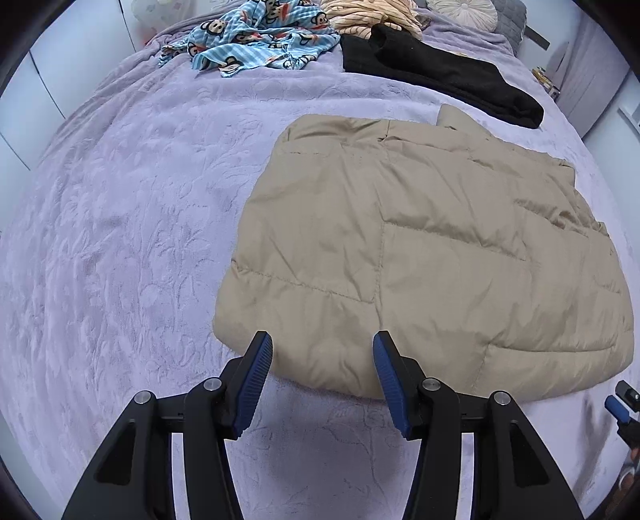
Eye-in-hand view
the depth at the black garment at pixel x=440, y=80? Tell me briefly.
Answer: 33.4 cm, roughly.
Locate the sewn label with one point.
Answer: No sewn label in view, so I can't say.
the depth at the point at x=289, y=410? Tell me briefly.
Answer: Close to 16.6 cm.
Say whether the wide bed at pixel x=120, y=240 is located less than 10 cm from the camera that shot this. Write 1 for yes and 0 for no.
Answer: 0
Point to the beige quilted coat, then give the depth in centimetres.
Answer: x=420, y=256, 15.2 cm
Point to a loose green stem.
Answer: I don't see any loose green stem in this image.
